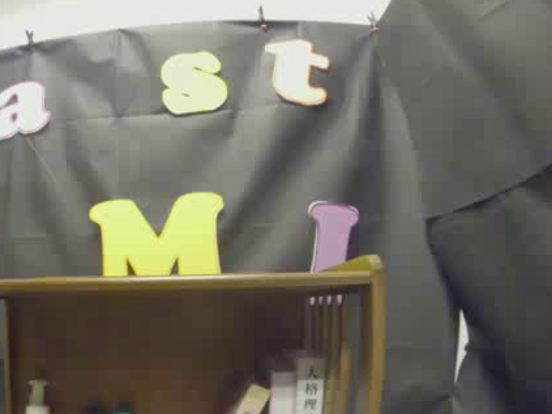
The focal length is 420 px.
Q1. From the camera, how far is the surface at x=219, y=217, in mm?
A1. 1106 mm

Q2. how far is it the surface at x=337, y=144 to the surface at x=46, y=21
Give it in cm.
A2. 155.1 cm

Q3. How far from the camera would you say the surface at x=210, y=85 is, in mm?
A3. 1243 mm

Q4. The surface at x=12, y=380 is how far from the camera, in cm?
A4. 59.4 cm

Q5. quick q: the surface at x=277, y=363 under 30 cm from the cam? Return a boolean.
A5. false

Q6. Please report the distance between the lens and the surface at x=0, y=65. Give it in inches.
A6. 47.6 in

